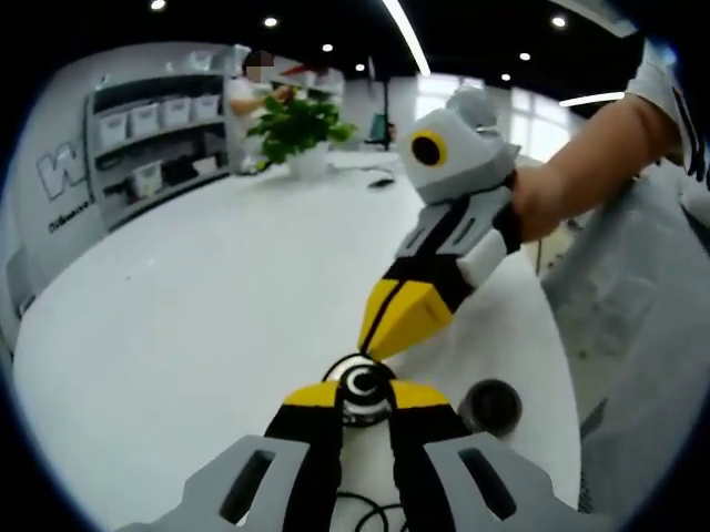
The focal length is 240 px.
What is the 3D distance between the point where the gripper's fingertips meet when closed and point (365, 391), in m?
0.013

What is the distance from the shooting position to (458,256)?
115 mm

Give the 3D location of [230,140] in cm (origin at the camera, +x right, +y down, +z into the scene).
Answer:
(-127.8, -128.8, 177.3)

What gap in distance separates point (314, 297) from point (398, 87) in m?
5.469

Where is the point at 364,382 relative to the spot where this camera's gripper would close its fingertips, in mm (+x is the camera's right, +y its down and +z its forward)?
(-2, 6, 12)

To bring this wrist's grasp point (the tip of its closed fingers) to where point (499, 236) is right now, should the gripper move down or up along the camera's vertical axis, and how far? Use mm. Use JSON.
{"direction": "up", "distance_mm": 78}

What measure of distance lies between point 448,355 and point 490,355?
1.48 inches

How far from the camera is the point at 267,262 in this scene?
28.3cm

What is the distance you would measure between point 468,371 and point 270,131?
0.772 m

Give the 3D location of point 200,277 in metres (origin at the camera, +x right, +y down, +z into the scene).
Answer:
(-0.208, 0.007, 0.254)

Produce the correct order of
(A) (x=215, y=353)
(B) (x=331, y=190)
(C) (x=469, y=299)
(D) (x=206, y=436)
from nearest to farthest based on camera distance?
1. (D) (x=206, y=436)
2. (A) (x=215, y=353)
3. (C) (x=469, y=299)
4. (B) (x=331, y=190)

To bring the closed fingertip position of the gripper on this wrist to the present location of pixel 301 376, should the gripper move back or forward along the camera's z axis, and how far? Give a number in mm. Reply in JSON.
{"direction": "forward", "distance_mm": 37}

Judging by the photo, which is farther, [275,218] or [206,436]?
[275,218]

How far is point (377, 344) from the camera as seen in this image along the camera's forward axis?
0.117 meters

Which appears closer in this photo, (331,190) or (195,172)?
(331,190)

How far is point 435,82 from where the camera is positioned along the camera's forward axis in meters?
3.549

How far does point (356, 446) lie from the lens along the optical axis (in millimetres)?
111

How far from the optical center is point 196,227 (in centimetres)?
41.1

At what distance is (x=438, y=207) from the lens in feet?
0.575

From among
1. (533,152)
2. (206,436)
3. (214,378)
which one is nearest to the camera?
(206,436)

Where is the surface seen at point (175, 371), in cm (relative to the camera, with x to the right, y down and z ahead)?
(-15.5, 8.3, 13.8)

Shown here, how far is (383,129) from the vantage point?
68.51 inches

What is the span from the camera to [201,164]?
5.891 ft

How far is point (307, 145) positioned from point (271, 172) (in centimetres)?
43.2

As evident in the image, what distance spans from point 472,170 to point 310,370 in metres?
0.177

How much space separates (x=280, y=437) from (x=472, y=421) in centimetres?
10.5
